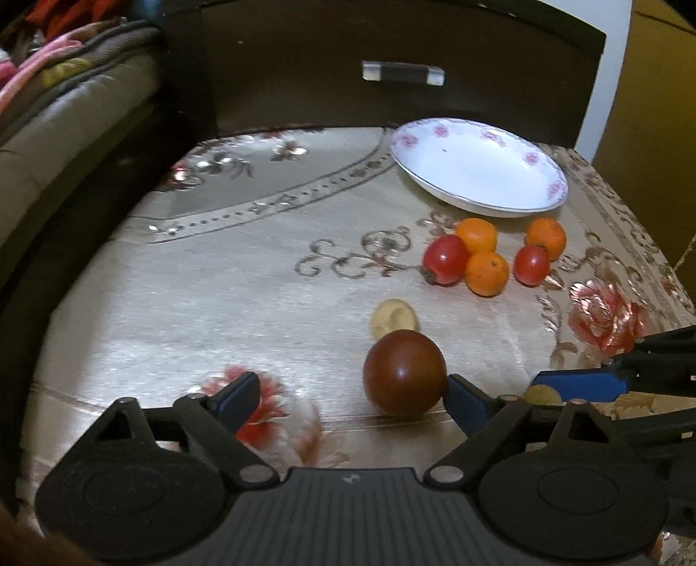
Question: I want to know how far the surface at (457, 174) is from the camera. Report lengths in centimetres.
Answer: 29.7 centimetres from the camera.

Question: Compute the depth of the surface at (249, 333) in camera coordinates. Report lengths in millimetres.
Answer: 189 millimetres.

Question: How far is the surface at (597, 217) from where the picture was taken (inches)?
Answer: Estimated at 10.8 inches.

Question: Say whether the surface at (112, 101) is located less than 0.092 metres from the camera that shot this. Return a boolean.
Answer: False

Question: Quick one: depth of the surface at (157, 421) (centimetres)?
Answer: That's 7.8 centimetres.

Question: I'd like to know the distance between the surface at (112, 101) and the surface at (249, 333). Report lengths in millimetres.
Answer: They're about 278 millimetres apart.

